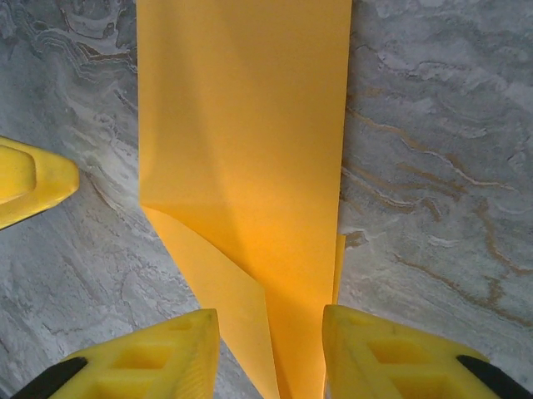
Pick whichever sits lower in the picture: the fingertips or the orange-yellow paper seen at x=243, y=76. In the picture, the fingertips appear lower than the orange-yellow paper seen at x=243, y=76.
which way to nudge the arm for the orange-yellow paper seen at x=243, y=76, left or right Looks like left.
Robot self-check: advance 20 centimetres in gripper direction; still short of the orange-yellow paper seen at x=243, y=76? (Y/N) N
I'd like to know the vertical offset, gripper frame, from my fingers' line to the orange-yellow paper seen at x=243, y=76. That's 6.1 centimetres up, gripper frame.
